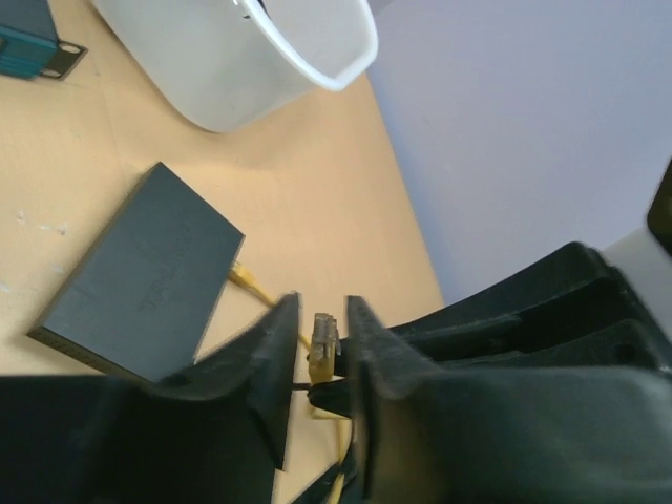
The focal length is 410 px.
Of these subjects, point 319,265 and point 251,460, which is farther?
point 319,265

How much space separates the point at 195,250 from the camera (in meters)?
0.332

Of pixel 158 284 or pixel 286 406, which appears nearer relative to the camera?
pixel 286 406

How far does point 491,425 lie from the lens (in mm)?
31

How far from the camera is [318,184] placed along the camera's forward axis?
565mm

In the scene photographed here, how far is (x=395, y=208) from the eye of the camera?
0.761 meters

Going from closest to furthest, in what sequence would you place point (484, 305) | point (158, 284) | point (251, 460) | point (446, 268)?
1. point (251, 460)
2. point (484, 305)
3. point (158, 284)
4. point (446, 268)

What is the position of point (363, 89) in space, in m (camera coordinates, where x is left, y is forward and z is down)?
(-0.050, 0.820, -0.337)

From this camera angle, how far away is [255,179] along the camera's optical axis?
458 millimetres

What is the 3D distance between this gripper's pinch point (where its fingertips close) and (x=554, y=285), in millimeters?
92

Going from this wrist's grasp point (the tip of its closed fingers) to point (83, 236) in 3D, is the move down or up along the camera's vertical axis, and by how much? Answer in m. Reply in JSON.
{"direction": "up", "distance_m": 0.031}

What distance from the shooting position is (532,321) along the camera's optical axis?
6.34 inches

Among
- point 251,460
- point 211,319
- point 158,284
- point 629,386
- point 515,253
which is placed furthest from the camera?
point 515,253

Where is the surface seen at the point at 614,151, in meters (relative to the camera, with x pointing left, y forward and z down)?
(-0.450, 0.663, -0.173)

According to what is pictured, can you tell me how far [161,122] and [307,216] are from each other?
0.668 feet

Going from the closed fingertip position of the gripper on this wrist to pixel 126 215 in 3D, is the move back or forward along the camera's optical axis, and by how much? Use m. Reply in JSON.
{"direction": "forward", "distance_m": 0.142}

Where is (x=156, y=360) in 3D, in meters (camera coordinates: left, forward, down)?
(0.124, 0.277, 0.070)

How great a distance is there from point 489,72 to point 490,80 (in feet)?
0.046

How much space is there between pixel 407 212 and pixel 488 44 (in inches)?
13.43

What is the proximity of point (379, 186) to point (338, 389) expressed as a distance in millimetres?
610

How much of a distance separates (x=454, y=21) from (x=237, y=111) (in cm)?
60.4

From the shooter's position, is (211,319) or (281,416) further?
(211,319)

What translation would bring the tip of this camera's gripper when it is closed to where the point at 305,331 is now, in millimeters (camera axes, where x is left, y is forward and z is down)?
(31, 301, 64)

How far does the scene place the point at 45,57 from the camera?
27.3 centimetres

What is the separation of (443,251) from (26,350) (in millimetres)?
708

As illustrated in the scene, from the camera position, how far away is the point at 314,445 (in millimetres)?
405

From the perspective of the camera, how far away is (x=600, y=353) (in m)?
0.140
